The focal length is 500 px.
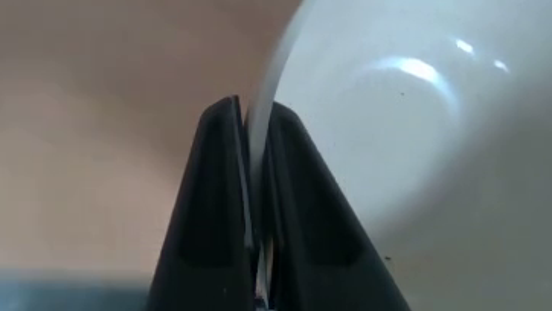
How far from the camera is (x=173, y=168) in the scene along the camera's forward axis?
0.587ft

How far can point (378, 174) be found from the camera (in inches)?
7.12

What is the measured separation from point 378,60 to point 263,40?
49 millimetres

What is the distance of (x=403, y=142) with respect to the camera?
0.600 ft

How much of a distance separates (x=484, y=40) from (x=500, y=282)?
8.3cm

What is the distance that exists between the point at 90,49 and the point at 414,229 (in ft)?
0.437

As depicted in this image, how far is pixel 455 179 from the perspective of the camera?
189 mm

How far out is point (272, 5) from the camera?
20.0cm

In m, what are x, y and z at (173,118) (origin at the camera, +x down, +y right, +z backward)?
(-0.014, -0.038, -0.181)

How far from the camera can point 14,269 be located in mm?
156

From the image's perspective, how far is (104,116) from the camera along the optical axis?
0.171 m

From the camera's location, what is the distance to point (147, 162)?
175 mm

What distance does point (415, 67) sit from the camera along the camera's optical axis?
0.178 m

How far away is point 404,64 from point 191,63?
0.251ft

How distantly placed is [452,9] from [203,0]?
0.290 feet

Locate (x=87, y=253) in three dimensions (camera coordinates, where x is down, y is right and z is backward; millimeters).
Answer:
(34, -65, -165)

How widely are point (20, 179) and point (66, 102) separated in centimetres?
3.0

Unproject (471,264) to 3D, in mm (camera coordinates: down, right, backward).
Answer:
(38, 67, -184)
